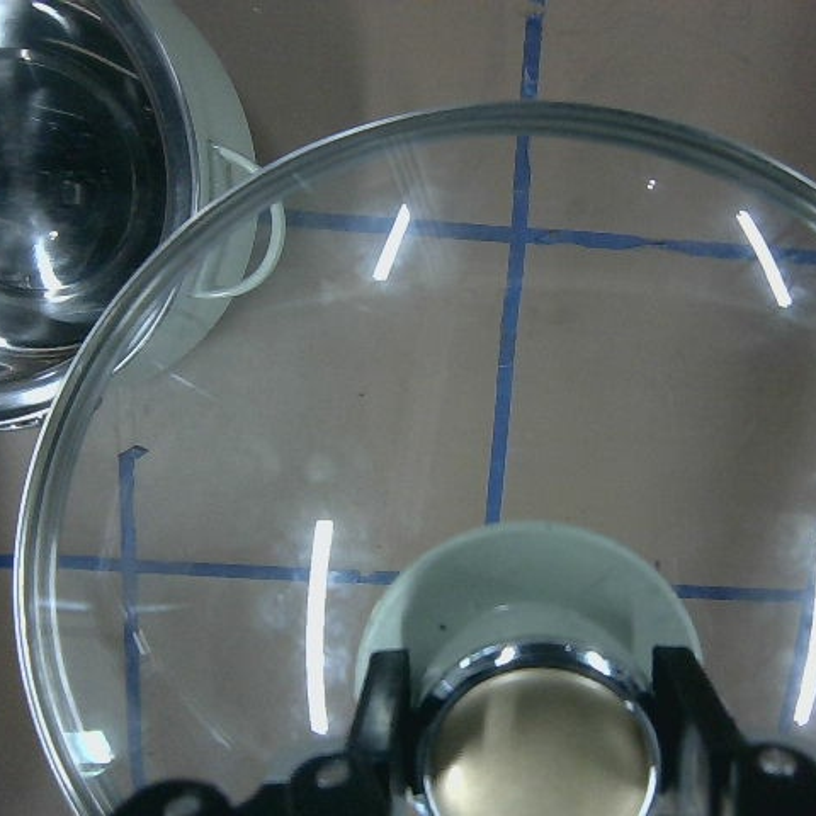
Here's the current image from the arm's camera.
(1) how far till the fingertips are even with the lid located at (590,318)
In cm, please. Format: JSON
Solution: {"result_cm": 36.0}
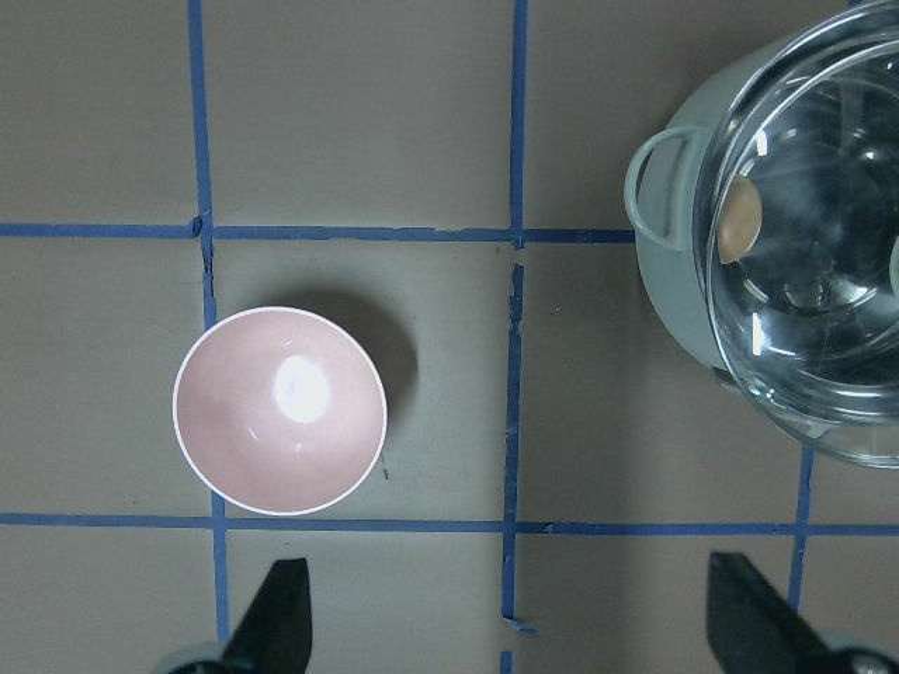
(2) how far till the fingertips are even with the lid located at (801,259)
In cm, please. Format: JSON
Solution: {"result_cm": 32.1}
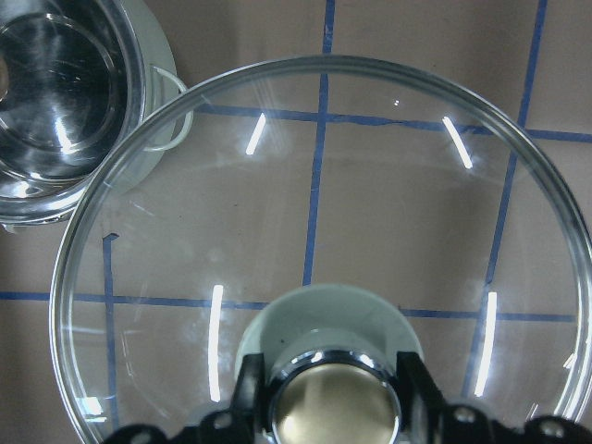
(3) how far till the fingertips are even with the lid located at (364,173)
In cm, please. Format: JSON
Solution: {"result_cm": 35.8}
